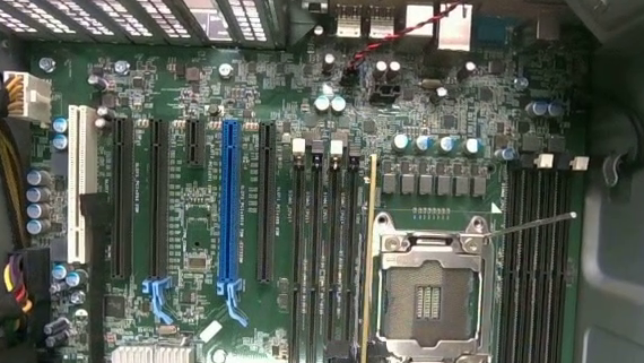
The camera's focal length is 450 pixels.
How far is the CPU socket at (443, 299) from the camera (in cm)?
27.0
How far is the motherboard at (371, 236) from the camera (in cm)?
26.4
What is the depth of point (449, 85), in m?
0.259
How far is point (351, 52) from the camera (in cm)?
25.6
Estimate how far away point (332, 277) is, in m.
0.259
